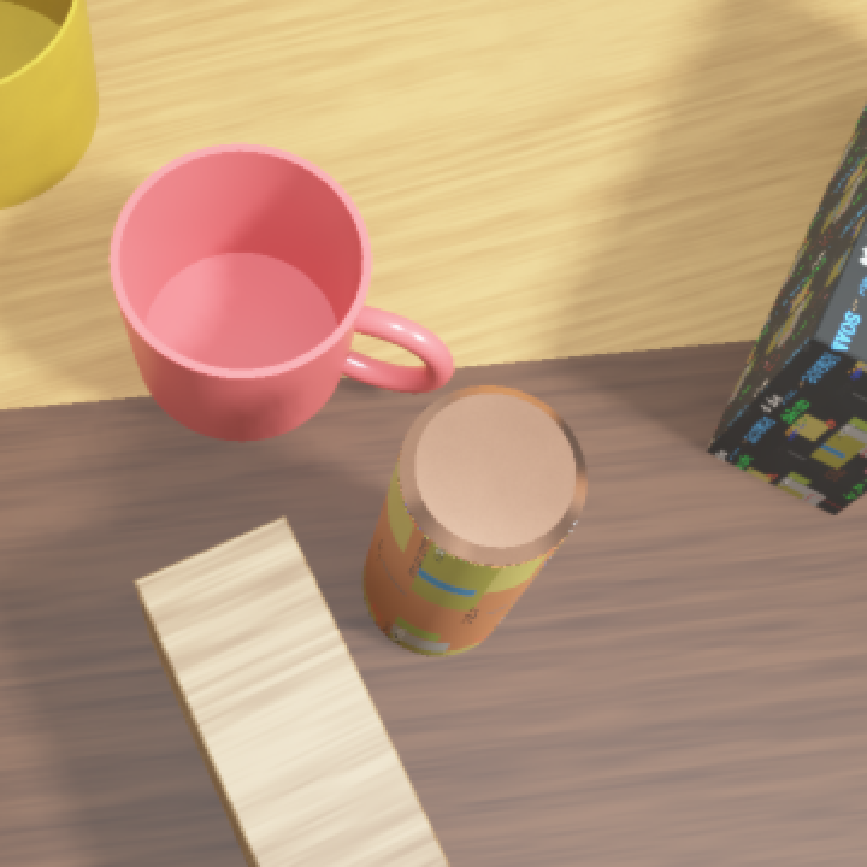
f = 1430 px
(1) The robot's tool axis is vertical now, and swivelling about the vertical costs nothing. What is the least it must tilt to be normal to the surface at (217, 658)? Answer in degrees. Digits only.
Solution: 0
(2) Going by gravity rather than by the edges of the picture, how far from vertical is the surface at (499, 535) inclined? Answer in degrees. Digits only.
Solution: 88
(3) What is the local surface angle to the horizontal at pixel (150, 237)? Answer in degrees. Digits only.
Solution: 87
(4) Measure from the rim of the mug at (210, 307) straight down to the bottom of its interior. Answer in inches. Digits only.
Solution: 2.7
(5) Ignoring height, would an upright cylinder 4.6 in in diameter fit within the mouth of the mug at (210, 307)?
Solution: no
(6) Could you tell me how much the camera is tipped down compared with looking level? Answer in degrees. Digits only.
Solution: 69
